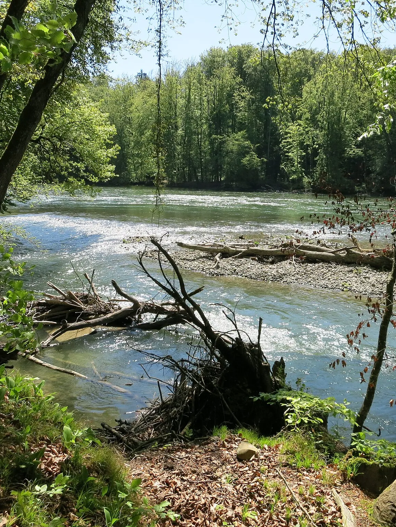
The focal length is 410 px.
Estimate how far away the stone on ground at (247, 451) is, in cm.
457.8
